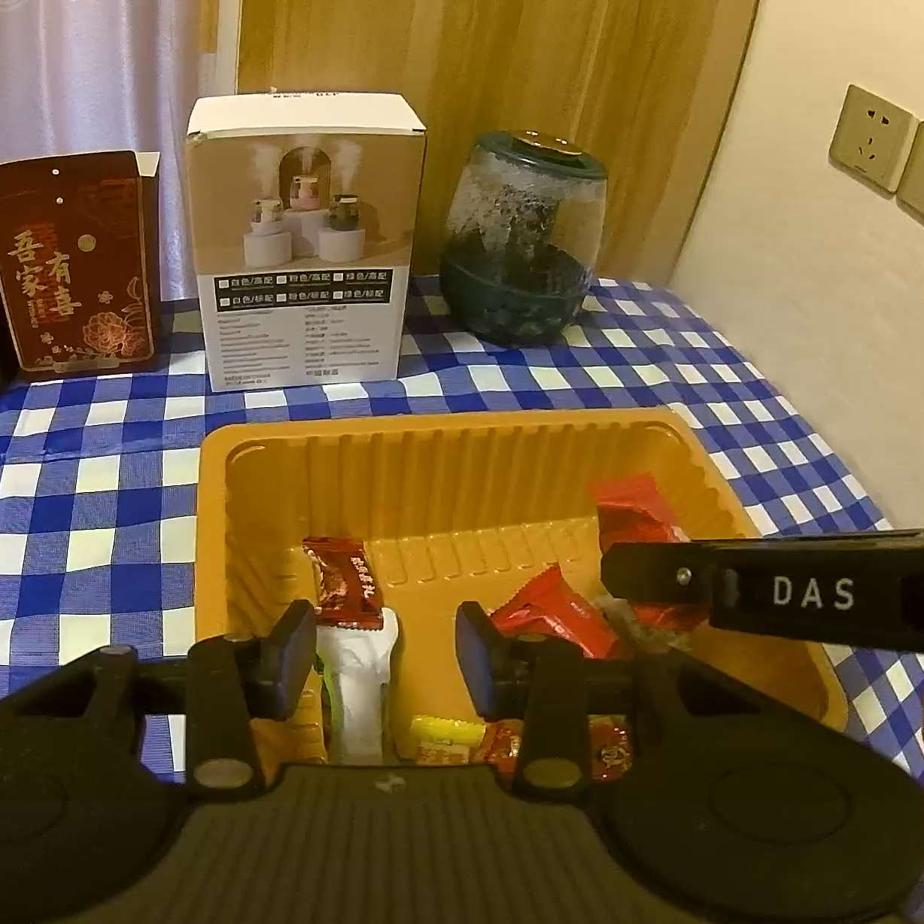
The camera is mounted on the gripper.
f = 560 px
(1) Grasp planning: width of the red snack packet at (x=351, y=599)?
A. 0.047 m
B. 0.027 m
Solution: B.
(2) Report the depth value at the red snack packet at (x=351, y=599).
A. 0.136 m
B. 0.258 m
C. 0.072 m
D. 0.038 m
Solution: B.
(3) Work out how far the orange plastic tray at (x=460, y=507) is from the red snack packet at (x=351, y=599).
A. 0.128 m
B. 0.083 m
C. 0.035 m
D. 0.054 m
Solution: B.
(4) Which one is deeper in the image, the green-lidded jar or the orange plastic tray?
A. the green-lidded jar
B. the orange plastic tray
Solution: A.
